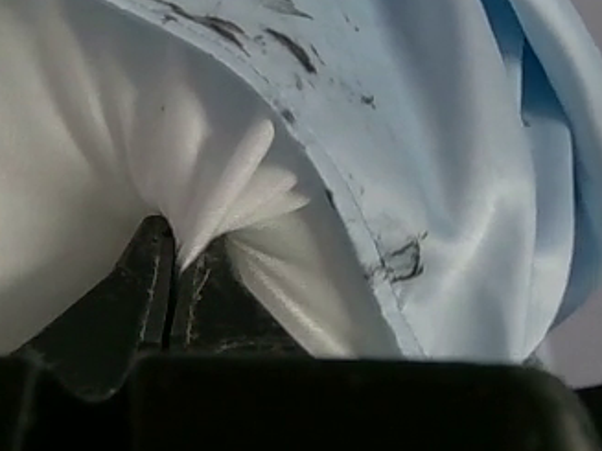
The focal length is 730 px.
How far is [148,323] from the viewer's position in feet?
0.298

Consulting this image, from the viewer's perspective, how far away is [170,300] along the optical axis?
0.329ft

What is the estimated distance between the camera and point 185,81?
149 millimetres

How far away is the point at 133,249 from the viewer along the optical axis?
0.401 feet

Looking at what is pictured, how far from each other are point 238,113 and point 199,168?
1.4cm

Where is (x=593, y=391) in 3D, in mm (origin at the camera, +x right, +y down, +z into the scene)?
(116, 66, 313)

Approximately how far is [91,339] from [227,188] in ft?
0.183

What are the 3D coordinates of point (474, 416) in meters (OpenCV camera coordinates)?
(0.008, 0.009, 0.035)

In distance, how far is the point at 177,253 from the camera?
0.397 feet

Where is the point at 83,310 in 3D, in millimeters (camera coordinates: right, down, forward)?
(-29, 11, 94)

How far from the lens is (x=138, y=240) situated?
0.417 feet

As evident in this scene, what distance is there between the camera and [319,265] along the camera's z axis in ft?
0.483

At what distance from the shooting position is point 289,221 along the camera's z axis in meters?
0.147

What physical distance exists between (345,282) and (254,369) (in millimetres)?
113

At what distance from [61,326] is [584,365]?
82.2cm

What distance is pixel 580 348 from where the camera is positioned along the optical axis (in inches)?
32.62

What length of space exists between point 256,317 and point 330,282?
2.17 inches
